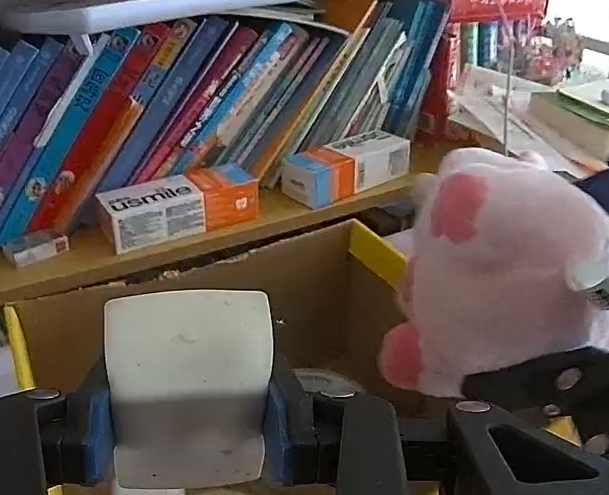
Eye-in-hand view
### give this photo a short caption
grippers at work by a bookshelf

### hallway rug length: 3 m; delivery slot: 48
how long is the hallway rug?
3 m

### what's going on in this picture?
black grippers are at the bottom of the view, with a pale block and a pink plush toy above an open cardboard box, and a shelf of books and small boxes behind.

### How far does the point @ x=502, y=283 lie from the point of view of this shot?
Roughly 17.2 centimetres.

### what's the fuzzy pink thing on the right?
a plush toy

